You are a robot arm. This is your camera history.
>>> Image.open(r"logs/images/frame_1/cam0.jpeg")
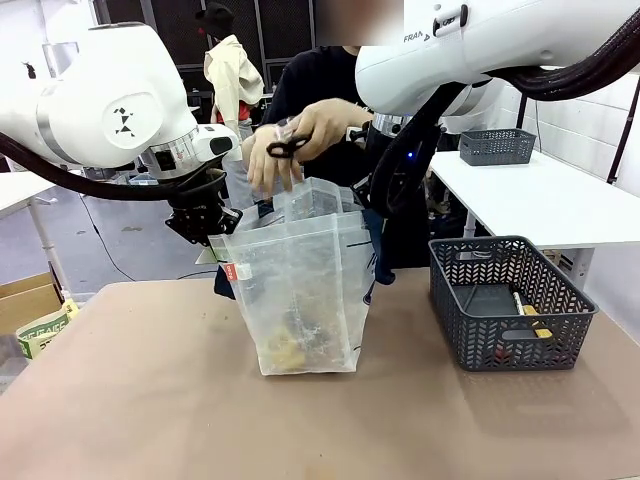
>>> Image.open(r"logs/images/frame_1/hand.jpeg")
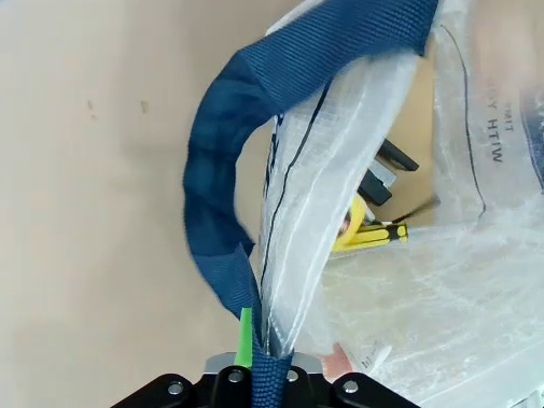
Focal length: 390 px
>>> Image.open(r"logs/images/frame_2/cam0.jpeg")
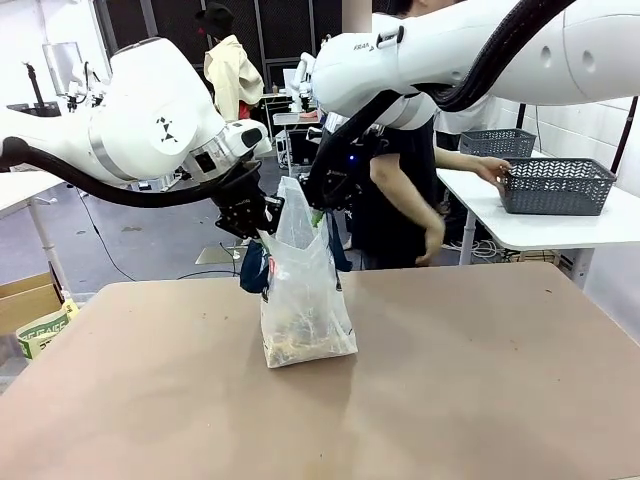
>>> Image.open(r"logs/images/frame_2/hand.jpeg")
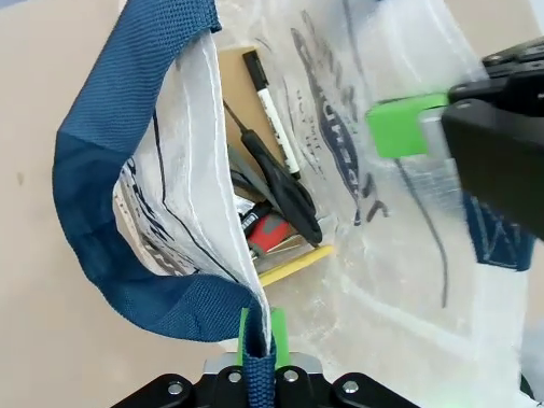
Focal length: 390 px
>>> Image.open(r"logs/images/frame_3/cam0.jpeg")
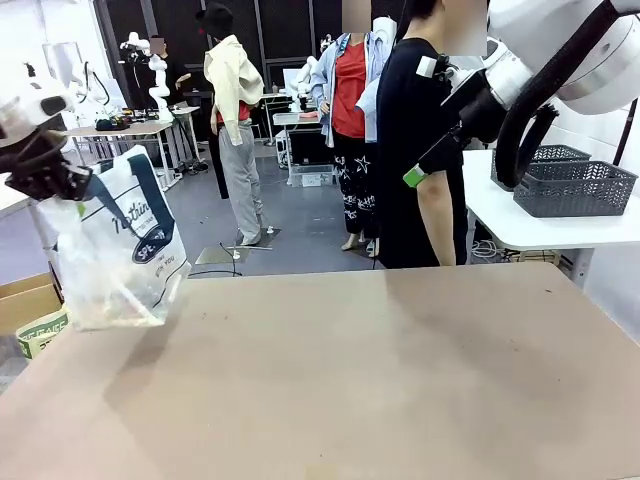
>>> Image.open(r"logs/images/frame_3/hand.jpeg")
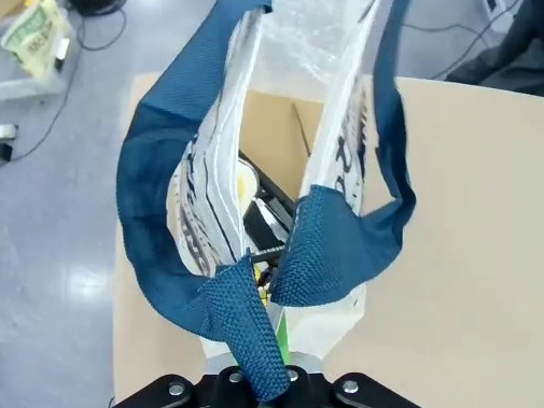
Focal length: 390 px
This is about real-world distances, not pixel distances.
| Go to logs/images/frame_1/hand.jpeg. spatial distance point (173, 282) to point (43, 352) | 193 mm |
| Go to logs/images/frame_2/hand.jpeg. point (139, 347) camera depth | 373 mm |
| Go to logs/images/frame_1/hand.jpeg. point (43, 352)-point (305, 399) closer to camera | point (305, 399) |
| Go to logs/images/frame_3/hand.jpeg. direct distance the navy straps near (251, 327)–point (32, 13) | 1711 mm |
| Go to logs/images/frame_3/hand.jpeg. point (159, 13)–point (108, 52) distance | 307 mm |
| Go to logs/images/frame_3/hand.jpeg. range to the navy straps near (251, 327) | 101 mm |
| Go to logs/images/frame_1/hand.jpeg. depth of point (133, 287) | 396 mm |
